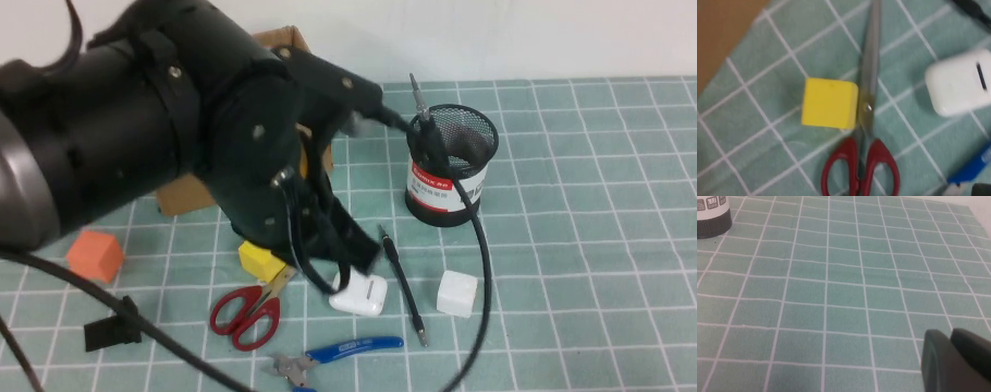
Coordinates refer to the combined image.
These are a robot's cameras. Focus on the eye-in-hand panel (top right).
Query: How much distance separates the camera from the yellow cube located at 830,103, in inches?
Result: Maybe 9.7 in.
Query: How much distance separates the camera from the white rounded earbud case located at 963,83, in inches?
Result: Maybe 10.0 in.
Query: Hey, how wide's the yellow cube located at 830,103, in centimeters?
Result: That'd be about 3.9 cm.
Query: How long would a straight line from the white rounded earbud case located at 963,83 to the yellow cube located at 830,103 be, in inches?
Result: It comes to 3.9 in.
